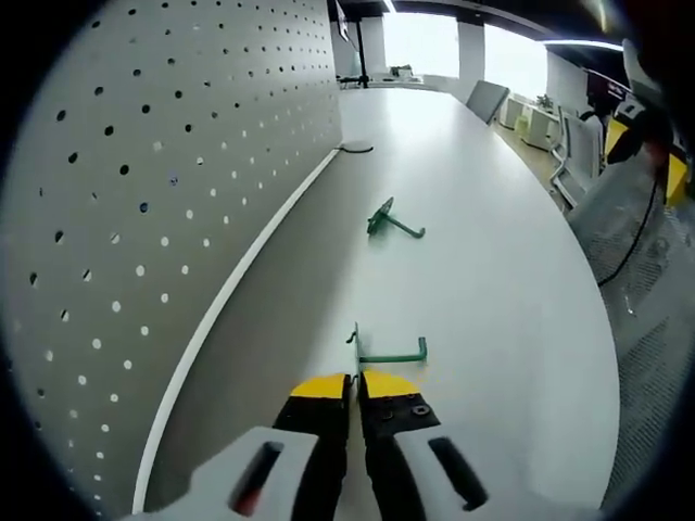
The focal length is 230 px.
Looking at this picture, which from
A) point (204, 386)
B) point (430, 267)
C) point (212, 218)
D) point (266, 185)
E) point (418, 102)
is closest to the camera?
point (204, 386)

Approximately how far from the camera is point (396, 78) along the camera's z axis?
2708 mm

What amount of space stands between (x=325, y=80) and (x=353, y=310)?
0.315 m

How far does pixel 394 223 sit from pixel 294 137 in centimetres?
14.8

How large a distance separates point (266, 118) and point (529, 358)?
0.284m

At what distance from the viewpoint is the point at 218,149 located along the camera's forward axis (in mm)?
130

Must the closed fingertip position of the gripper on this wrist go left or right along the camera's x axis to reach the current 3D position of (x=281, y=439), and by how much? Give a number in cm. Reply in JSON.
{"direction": "left", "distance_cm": 1.7}

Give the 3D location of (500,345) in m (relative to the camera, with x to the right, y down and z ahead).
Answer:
(0.097, 0.053, 0.121)

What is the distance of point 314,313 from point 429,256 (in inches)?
3.92

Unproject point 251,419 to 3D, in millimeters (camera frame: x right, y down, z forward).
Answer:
(-59, 91, 104)

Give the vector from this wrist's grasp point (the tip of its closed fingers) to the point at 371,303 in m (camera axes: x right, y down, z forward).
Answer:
(0.017, -0.024, 0.030)

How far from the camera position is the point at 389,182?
264 millimetres

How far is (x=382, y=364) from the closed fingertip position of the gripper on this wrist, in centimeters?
2.2

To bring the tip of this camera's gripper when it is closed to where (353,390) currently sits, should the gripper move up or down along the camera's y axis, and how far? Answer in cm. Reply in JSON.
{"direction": "down", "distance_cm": 2.1}

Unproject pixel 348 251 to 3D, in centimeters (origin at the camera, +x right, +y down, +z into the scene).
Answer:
(-0.3, -1.1, 19.0)

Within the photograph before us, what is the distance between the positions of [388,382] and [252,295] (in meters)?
0.125

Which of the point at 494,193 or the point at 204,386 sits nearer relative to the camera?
the point at 204,386

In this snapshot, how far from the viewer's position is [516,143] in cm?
274.4

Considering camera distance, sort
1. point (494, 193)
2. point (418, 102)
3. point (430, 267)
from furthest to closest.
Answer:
point (418, 102) > point (494, 193) > point (430, 267)

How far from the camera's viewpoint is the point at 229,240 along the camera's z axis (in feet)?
0.536

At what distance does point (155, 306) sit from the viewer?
0.100 m

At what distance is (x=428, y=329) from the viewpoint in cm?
13.7

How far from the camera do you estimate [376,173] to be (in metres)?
0.285

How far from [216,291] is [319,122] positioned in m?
0.255

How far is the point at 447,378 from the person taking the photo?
4.47 inches

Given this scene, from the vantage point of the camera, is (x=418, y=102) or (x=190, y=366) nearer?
(x=190, y=366)

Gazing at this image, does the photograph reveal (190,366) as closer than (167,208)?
No
